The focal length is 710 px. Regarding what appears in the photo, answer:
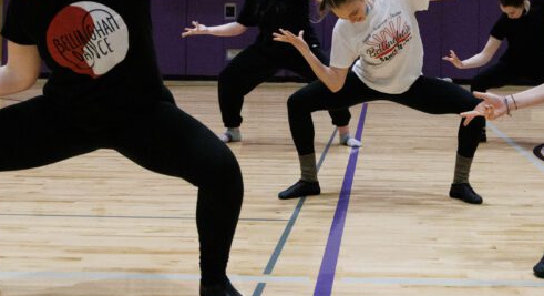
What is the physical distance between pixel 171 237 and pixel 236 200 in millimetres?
1079

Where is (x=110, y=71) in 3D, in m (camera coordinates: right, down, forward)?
(-0.51, -0.25, 2.33)

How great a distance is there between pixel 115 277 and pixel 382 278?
1001 millimetres

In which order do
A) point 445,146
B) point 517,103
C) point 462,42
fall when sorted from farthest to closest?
point 462,42 > point 445,146 > point 517,103

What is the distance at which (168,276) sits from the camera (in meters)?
2.79

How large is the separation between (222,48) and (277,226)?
1043cm

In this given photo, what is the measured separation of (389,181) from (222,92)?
2.19 meters

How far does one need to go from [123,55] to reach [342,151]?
3.81 metres

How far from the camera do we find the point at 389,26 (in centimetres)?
387

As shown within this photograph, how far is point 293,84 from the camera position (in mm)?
13719

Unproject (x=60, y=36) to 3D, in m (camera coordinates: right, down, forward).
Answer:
(-0.65, -0.35, 2.29)

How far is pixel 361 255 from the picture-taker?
118 inches

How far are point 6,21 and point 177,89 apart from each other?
10.1 m

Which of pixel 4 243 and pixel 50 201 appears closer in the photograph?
pixel 4 243

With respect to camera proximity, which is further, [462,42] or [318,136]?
[462,42]

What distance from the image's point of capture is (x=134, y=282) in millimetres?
2747

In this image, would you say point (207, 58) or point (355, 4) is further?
point (207, 58)

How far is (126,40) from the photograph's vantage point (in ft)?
7.58

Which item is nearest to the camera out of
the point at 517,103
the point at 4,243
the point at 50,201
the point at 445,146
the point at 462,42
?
the point at 517,103

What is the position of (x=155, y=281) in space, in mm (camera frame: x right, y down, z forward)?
(-420, 484, 2748)

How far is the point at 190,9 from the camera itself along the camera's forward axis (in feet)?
44.9

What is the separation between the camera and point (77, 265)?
296 centimetres

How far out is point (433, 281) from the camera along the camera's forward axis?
2.65 metres
